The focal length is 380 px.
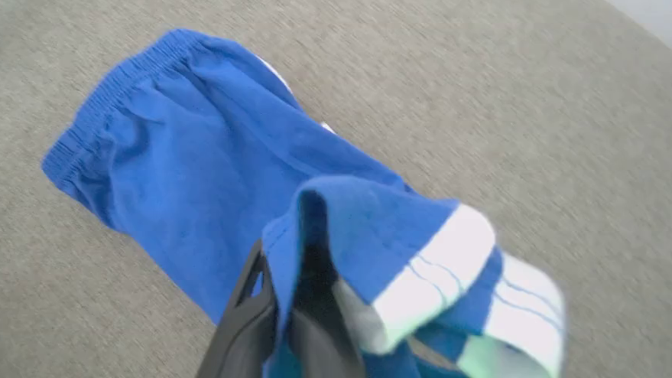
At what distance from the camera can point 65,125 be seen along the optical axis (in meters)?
0.230

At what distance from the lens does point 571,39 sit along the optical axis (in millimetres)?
297

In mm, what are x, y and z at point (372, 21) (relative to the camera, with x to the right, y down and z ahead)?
(24, -117, 284)

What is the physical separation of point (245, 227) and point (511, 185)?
6.35 inches

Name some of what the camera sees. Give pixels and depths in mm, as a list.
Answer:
- garment [177,154]: 186 mm

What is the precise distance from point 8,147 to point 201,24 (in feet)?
0.503

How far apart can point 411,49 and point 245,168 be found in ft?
0.497

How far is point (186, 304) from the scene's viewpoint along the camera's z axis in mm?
202

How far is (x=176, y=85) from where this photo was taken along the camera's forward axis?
7.81 inches

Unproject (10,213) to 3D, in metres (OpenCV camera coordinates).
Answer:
(-0.207, 0.014, 0.212)

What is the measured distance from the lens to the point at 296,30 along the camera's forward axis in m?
0.273

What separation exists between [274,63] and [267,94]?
0.069 metres

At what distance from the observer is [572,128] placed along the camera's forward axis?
264 mm

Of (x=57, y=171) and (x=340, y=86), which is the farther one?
(x=340, y=86)

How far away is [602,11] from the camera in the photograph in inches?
12.36

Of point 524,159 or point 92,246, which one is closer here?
point 92,246

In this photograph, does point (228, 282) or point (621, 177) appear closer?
point (228, 282)

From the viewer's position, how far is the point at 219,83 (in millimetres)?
202
